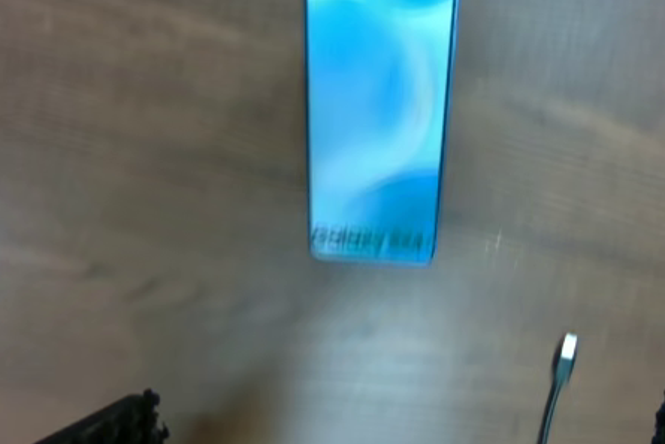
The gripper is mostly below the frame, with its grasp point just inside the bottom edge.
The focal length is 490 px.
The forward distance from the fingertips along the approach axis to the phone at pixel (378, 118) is 19.0 cm.
